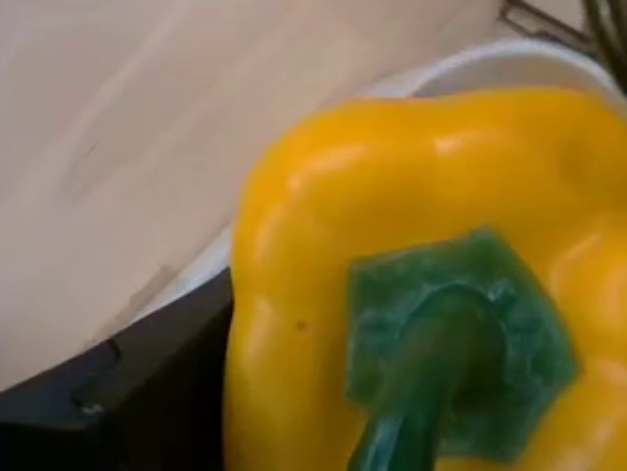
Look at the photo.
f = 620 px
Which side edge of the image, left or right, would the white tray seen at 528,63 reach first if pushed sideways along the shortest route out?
right
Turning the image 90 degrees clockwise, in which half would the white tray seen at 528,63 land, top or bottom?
bottom
